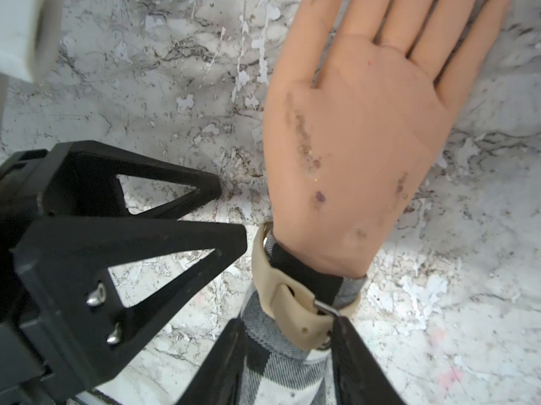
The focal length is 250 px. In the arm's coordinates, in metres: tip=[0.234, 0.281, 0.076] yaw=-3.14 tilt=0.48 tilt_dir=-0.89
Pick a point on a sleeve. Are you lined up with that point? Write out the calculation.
Sleeve: pixel (283, 373)
Where the gripper would land: (292, 315)
Offset right in the picture ≈ -0.004 m
Offset up in the picture ≈ -0.030 m
Picture right, in the arm's axes = (cos(yaw), sin(yaw)) = (cos(-3.14), sin(-3.14)) = (-1.000, -0.002)
Picture up, in the arm's axes = (-sin(yaw), cos(yaw)) = (0.002, -1.000)
Move = offset right × picture right + offset up × picture up = -0.004 × (-1.000, -0.002) + (-0.030) × (0.002, -1.000) = (0.004, 0.030) m
Goal = tip + move = (0.234, 0.281) + (0.004, 0.030) = (0.238, 0.311) m
Length of the move = √(0.004² + 0.030²) = 0.030 m
Lined up (within 0.02 m)? 0.030 ≥ 0.02, so no
